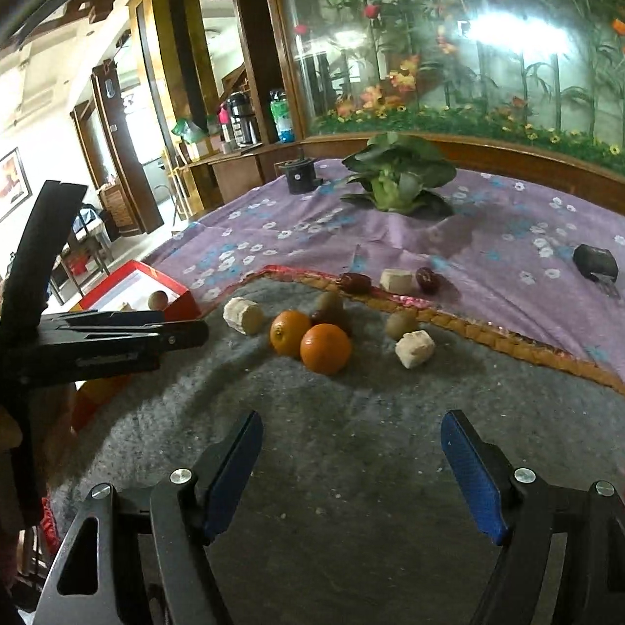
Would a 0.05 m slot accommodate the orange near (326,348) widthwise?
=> yes
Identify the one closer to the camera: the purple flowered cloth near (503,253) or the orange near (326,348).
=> the orange
